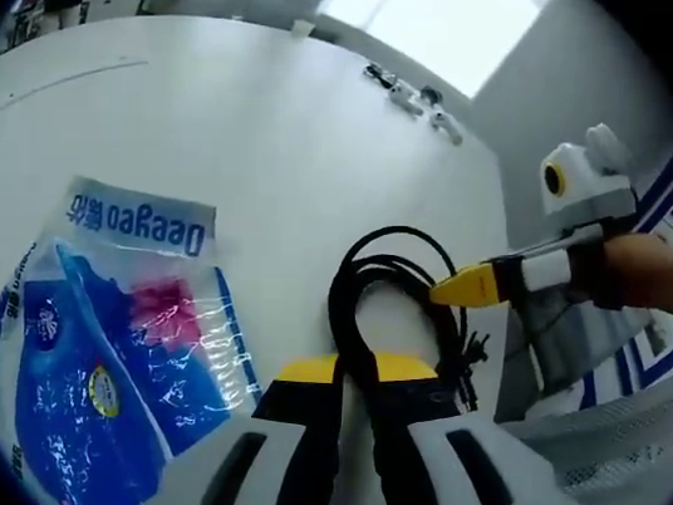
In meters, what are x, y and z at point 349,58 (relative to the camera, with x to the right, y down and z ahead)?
(0.051, -0.882, 0.980)

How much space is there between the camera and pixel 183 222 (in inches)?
4.49

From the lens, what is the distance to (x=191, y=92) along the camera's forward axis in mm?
230

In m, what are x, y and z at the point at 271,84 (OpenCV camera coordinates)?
(-0.101, -0.253, 0.338)

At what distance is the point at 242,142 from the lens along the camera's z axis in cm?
21.4

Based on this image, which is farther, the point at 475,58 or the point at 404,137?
the point at 475,58

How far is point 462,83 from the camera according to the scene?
5.120ft

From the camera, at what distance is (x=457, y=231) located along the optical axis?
0.307m

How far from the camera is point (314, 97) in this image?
376 mm

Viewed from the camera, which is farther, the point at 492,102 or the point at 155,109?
the point at 492,102

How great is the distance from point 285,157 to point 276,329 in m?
0.161

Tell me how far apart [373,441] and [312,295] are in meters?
0.090

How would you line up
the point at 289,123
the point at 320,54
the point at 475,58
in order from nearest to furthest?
1. the point at 289,123
2. the point at 320,54
3. the point at 475,58

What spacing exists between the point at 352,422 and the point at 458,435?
0.078 meters

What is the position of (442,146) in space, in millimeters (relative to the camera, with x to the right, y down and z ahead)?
(261, -261, 584)

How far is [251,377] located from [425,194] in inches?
11.96

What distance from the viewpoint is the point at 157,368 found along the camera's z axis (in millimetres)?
73

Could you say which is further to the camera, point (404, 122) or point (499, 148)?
point (499, 148)

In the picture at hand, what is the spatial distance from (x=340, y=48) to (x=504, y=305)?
1.526 meters

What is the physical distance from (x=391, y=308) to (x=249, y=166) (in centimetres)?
15.3

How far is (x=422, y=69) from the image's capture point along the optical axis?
165.7cm

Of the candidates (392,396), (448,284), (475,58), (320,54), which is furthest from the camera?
(475,58)

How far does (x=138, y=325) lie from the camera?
0.255 feet
